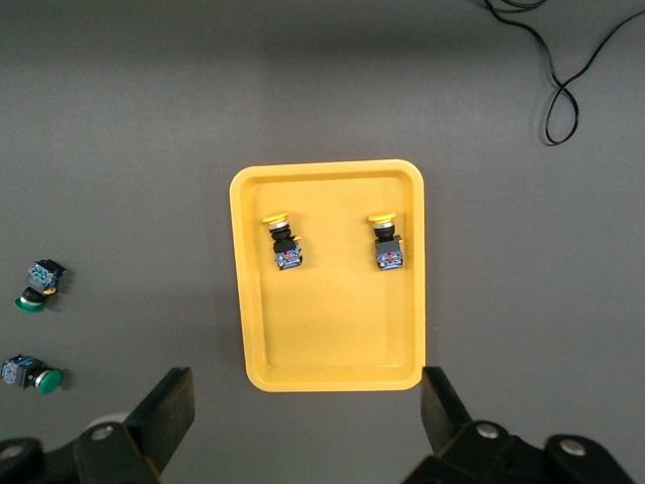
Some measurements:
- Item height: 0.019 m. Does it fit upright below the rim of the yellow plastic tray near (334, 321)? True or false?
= true
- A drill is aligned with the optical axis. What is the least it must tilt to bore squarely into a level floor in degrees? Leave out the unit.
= 10
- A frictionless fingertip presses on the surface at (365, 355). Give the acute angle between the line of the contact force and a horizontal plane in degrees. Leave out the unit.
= 90
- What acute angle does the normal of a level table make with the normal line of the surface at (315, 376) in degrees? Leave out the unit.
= 58
